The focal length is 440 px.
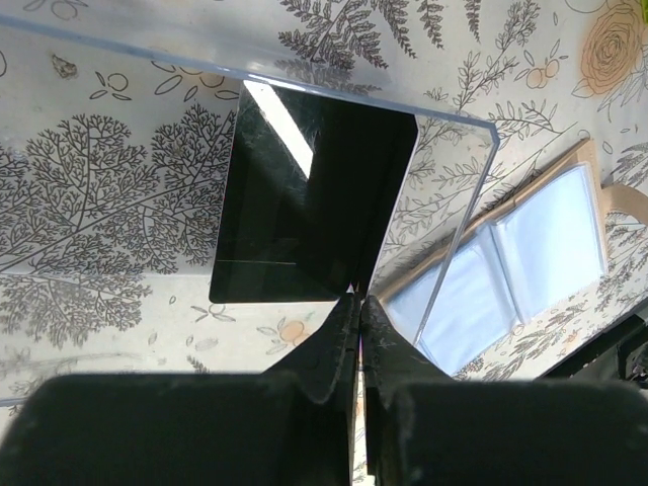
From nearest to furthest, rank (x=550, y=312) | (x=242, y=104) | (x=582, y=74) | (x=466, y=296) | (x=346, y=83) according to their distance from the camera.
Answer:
(x=242, y=104), (x=346, y=83), (x=582, y=74), (x=466, y=296), (x=550, y=312)

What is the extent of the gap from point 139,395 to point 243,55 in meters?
0.14

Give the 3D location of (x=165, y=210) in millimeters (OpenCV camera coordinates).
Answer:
(-59, -12, 169)

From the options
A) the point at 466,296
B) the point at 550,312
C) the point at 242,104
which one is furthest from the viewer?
the point at 550,312

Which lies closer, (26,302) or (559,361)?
(26,302)

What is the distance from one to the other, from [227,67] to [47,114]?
5.7cm

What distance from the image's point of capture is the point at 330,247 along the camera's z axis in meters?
0.17

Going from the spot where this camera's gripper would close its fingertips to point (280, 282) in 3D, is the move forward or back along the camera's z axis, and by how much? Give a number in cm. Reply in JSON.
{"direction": "forward", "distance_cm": 2.2}

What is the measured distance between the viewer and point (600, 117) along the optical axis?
0.22 m

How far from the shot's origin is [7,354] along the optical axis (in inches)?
7.00

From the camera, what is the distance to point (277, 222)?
15.9cm

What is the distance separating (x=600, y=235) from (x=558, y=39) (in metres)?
0.12

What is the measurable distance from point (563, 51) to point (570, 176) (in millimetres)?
65

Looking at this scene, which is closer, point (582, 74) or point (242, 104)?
point (242, 104)

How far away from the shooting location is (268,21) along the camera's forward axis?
0.487ft

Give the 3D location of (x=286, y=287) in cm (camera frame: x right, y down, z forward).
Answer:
(-1.4, 1.7, 17.3)

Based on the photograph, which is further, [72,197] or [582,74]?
[582,74]

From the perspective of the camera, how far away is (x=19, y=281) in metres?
0.17

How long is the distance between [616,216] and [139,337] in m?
0.29

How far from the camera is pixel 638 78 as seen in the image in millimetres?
216

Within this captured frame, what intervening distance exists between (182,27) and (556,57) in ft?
0.53

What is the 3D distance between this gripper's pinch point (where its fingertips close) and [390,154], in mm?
54

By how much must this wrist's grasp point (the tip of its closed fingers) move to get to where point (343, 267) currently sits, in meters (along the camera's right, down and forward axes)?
(-0.004, -0.010, 0.027)

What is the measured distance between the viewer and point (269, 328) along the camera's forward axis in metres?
0.22

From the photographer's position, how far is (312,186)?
0.16 m

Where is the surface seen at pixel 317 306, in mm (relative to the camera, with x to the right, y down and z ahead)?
(-3, 32, 219)

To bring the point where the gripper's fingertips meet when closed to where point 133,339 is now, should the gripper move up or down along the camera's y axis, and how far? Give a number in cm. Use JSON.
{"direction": "down", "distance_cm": 2.1}
